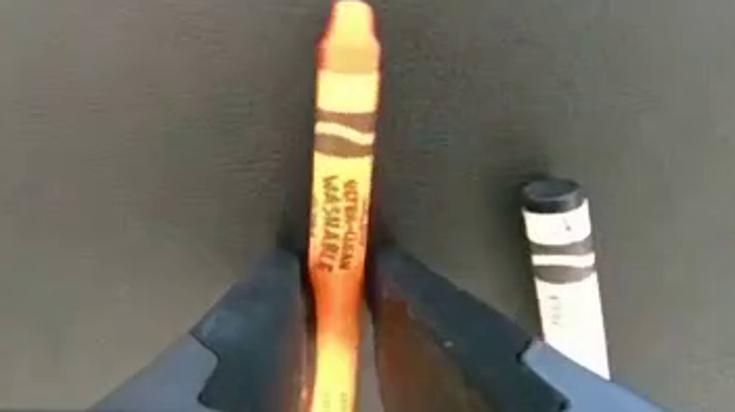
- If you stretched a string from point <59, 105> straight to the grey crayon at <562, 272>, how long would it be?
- 80 mm
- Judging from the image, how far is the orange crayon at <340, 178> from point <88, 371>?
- 59 mm
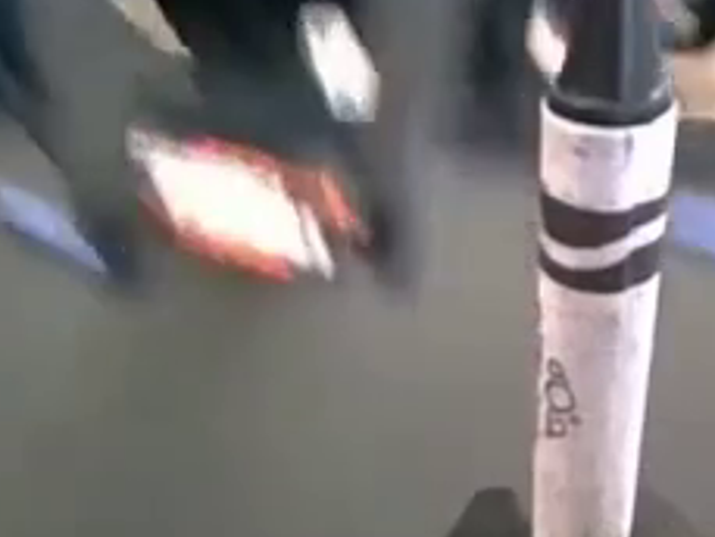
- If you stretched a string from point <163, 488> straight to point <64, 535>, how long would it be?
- 36 mm
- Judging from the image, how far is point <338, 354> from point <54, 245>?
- 134 mm
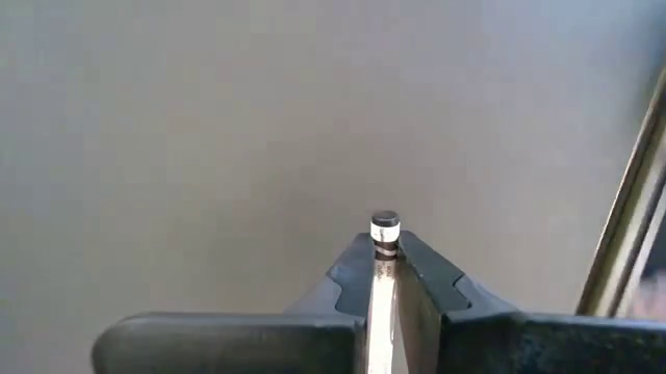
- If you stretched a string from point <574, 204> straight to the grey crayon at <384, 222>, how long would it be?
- 157 mm
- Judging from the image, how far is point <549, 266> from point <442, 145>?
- 96 mm
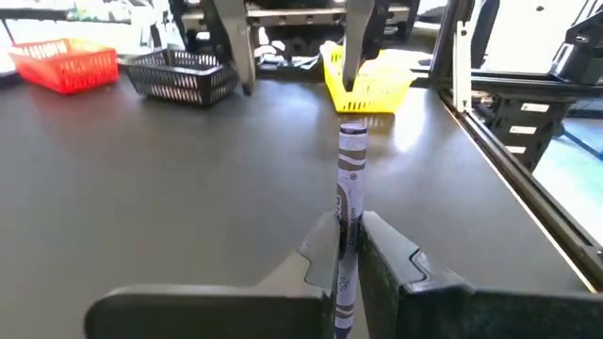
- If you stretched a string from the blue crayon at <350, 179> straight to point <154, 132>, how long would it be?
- 355 mm
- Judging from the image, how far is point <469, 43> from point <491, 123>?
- 174 mm
